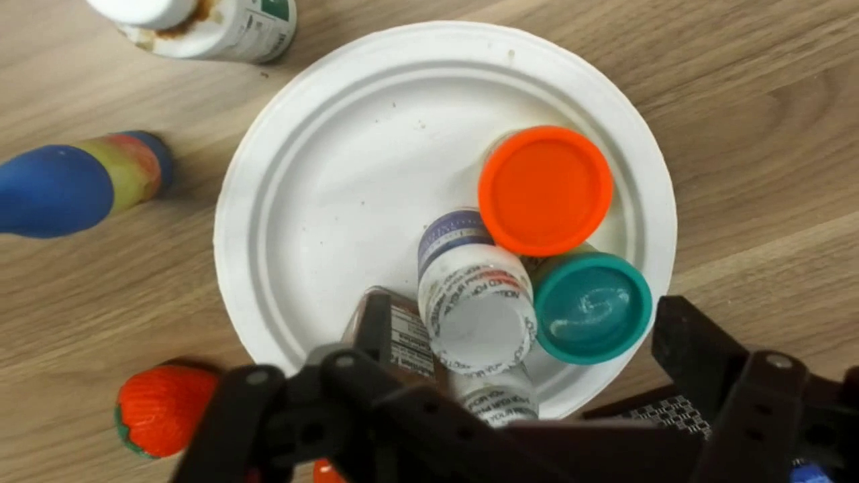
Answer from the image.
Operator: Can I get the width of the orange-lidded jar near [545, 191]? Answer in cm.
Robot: Close to 5.2 cm.
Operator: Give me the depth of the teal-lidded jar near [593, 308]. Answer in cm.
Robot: Maybe 20.8 cm.
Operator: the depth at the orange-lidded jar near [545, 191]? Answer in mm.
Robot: 190 mm or so.
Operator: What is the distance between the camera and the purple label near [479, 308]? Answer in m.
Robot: Approximately 0.172 m.
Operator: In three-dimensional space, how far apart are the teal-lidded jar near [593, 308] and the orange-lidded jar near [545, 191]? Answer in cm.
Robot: About 5.7 cm apart.
